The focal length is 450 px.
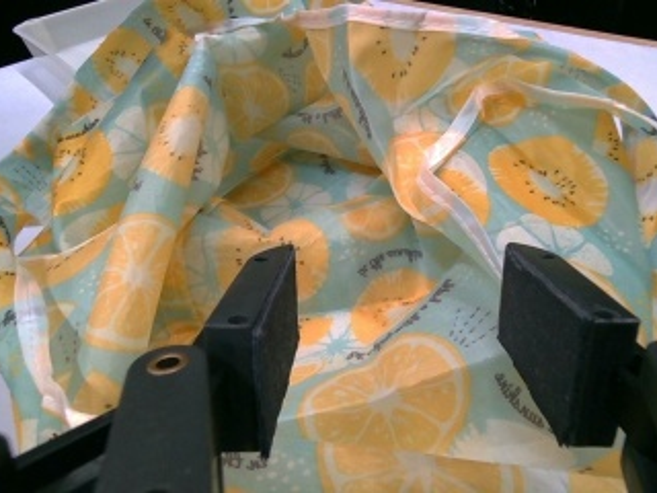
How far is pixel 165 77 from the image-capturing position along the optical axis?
0.746ft

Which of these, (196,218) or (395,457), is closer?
(395,457)

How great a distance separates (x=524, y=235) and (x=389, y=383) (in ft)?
0.232

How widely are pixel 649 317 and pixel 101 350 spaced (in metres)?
0.181

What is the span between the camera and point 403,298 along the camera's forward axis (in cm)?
19.9

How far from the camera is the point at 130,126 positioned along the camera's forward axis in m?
0.219

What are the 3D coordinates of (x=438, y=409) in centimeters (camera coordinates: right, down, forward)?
(3.4, 5.0, 13.5)

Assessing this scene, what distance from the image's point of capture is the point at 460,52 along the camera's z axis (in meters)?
0.182

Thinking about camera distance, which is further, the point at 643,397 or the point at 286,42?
the point at 286,42

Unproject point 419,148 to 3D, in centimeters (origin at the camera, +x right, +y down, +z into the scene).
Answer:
(3.8, -4.0, 18.2)

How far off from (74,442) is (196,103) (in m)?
0.159

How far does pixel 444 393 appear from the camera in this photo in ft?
0.446

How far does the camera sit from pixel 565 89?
0.177m

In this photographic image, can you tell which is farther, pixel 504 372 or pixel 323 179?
pixel 323 179

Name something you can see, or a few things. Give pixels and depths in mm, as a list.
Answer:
- cloth bag (339,206): 207 mm

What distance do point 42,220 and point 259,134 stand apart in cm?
12.2

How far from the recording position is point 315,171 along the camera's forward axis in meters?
0.285

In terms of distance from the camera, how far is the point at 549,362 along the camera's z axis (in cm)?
7.9
